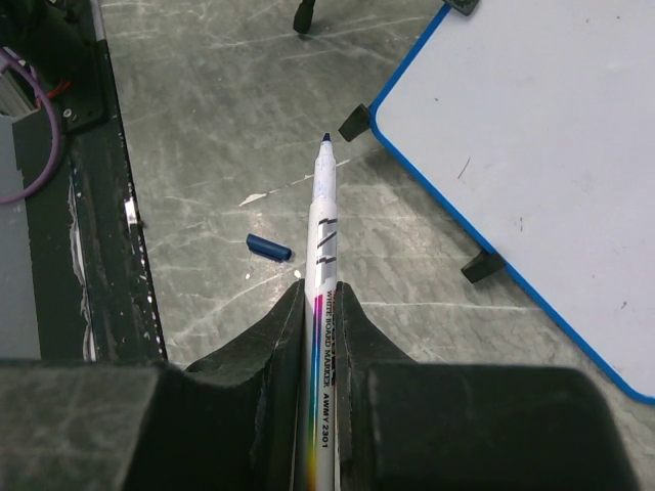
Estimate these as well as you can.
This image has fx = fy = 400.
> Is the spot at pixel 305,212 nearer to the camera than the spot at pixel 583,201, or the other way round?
The spot at pixel 583,201
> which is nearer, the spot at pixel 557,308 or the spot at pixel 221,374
The spot at pixel 221,374
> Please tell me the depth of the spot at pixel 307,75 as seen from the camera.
About 16.1 inches
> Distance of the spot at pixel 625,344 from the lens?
About 10.7 inches
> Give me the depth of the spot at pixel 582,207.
About 10.4 inches
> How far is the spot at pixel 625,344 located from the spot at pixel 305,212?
About 10.4 inches
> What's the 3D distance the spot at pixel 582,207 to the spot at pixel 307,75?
About 11.1 inches
